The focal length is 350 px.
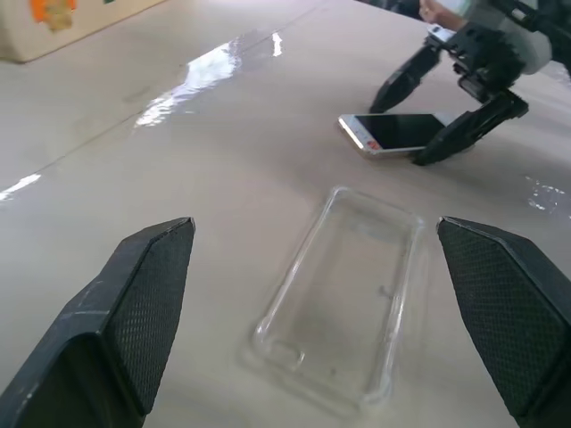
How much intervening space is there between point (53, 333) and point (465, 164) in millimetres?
288

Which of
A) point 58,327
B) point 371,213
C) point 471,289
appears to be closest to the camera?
point 58,327

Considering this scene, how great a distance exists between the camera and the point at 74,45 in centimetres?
29.5

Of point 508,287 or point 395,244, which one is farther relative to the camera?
point 395,244

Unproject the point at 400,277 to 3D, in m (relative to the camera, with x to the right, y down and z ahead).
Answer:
(0.060, 0.033, 0.184)

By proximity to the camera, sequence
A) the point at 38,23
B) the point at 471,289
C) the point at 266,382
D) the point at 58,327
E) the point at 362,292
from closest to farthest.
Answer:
1. the point at 58,327
2. the point at 471,289
3. the point at 266,382
4. the point at 362,292
5. the point at 38,23

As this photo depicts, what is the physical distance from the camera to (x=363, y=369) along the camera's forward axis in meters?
0.146

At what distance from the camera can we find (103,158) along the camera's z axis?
208 mm

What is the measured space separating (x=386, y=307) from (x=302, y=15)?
1.398ft

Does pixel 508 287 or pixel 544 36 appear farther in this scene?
pixel 544 36

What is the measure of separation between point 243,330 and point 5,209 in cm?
13.1

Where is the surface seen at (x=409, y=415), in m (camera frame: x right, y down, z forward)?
(0.048, 0.078, 0.135)

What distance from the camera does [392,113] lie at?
312mm

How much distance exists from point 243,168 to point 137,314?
16.3 cm

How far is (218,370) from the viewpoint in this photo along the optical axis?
0.442ft

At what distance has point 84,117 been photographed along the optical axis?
0.232 metres

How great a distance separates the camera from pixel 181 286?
8.9cm

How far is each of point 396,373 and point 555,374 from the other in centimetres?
9.7

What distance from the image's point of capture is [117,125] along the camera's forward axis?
0.761ft

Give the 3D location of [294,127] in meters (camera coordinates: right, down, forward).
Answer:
(0.007, -0.066, 0.266)

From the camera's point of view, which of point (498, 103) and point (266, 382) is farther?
point (498, 103)

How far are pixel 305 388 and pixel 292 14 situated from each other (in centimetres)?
46.1

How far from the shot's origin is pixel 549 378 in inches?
2.34
